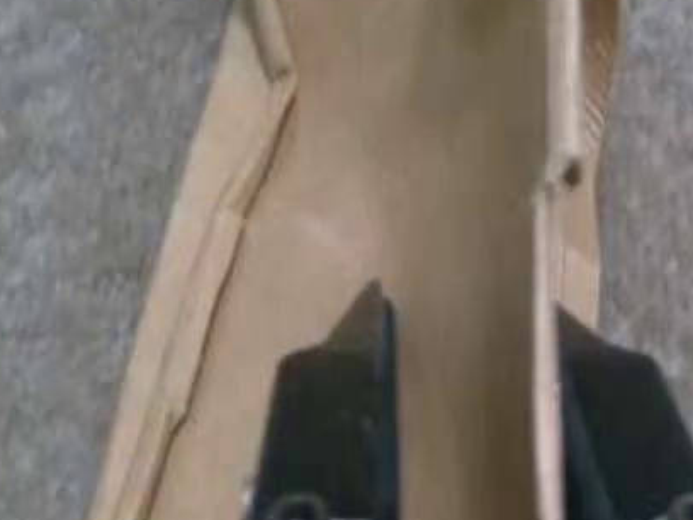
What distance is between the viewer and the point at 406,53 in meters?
0.148

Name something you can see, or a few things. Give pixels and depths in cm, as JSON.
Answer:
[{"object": "brown paper bag", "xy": [416, 72], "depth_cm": 14.6}]

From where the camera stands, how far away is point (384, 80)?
153 millimetres

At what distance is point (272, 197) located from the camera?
16.4 centimetres

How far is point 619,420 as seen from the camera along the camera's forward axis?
0.097m

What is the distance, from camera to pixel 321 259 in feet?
0.514

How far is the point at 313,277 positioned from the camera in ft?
0.511
